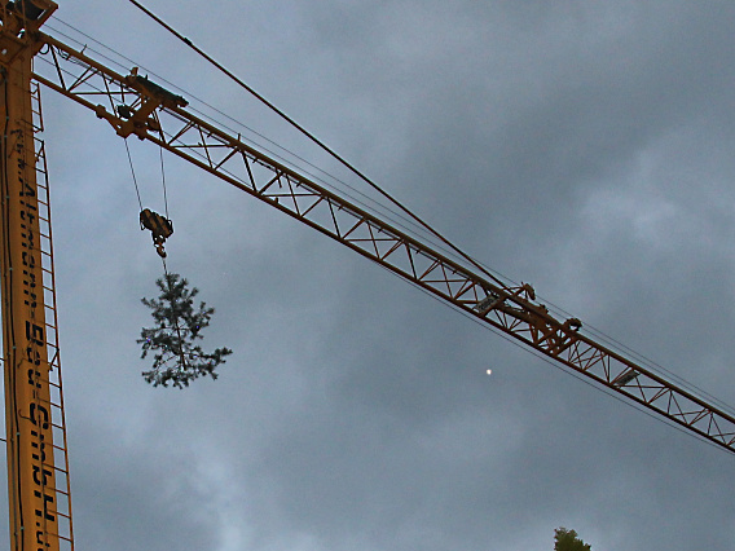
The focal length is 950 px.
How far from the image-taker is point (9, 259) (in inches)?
673

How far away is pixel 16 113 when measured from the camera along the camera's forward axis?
19499 mm

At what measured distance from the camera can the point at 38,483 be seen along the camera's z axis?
49.2 ft

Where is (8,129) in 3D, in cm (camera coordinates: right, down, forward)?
(-721, -291, 1915)

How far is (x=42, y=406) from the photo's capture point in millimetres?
15867

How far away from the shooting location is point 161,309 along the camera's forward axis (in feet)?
66.9

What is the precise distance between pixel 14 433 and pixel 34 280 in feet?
10.2

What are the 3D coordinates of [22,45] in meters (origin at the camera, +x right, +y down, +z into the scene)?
(-7.19, -4.77, 20.06)

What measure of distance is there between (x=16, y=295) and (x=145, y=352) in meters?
4.23

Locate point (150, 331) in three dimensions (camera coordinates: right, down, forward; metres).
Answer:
(-4.69, 1.22, 20.38)

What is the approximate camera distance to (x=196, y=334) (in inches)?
809

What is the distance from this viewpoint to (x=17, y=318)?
53.9ft

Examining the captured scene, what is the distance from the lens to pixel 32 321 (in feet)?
54.6

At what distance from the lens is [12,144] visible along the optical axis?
61.8 feet

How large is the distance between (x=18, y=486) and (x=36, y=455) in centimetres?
61
